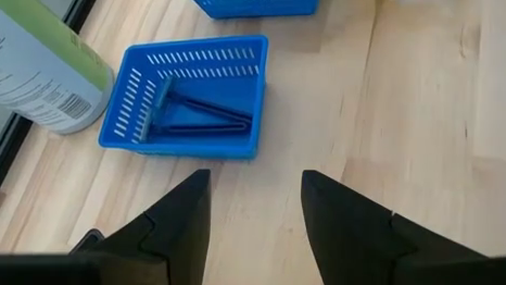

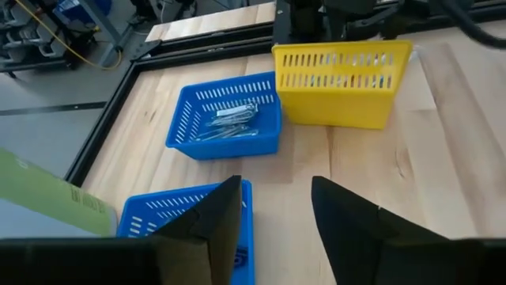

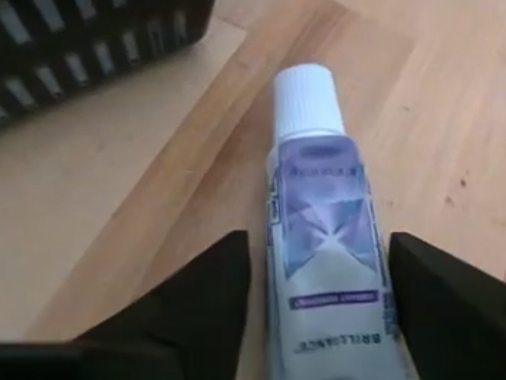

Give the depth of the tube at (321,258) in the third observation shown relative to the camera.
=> 4in.
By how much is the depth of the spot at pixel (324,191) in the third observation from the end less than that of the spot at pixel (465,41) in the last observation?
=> 2in.
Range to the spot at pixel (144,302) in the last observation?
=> 3in.
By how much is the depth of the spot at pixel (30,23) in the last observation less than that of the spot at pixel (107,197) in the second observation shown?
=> 11in.
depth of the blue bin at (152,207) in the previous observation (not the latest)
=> 12in.
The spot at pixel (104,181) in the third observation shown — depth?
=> 5in.
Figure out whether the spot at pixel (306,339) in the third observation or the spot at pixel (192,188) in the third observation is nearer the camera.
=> The spot at pixel (306,339) in the third observation.
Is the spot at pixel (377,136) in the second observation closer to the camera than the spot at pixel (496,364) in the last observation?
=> No.
